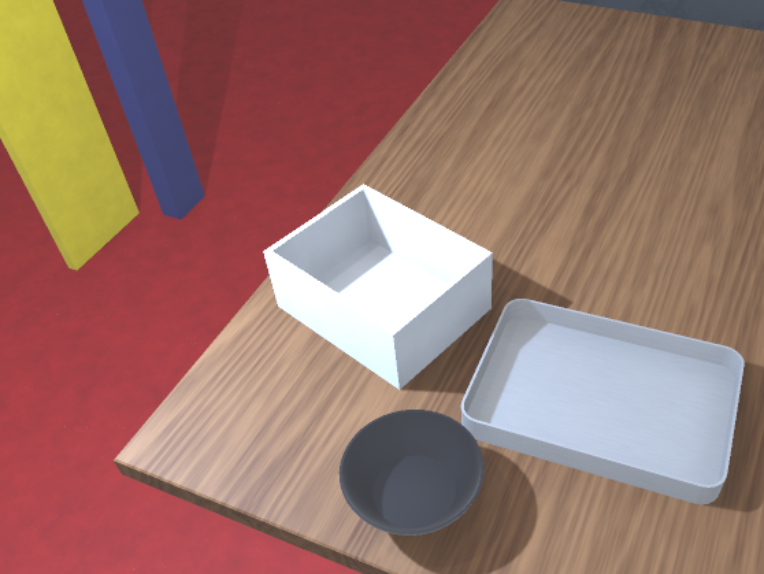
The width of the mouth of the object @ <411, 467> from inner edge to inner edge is 129 mm.
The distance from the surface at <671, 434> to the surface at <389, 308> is 347 mm.
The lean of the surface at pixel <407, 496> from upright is 90 degrees.
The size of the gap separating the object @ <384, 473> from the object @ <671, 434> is 25 mm.
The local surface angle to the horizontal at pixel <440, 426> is 63 degrees.
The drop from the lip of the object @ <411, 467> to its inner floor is 40 mm.
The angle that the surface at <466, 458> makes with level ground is 58 degrees.
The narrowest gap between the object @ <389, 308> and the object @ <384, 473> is 65 mm.
